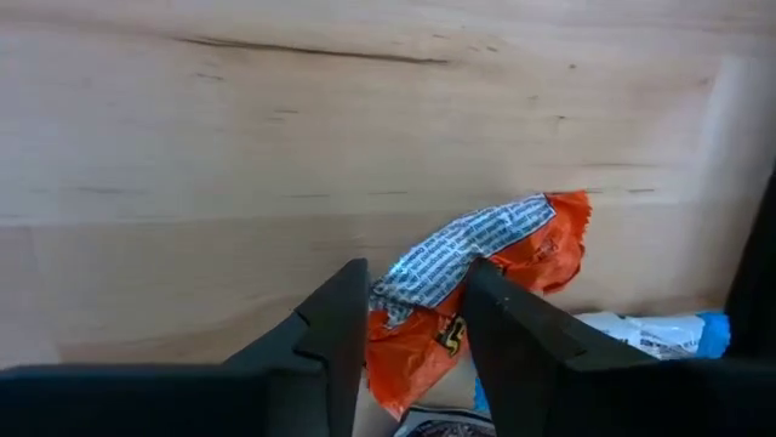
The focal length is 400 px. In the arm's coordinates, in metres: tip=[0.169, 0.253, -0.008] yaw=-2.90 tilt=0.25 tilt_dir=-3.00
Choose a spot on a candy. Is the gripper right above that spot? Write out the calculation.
Candy: pixel (521, 257)
Spot straight below the gripper: (424, 283)
Error right in the image ~ 0.020 m
Error up in the image ~ 0.011 m
Image right, in the arm's axes = (cos(yaw), sin(yaw)) = (cos(-2.90), sin(-2.90)) = (-0.971, -0.239)
Image up, in the arm's axes = (-sin(yaw), cos(yaw)) = (0.239, -0.971)
Move = error right * image right + error up * image up = 0.020 * (-0.971, -0.239) + 0.011 * (0.239, -0.971) = (-0.017, -0.015) m
Goal = tip + move = (0.169, 0.253) + (-0.017, -0.015) = (0.152, 0.238) m
Distance to move = sqrt((-0.017)**2 + (-0.015)**2) = 0.023 m
Lined up (within 0.02 m)? 0.023 >= 0.02, so no
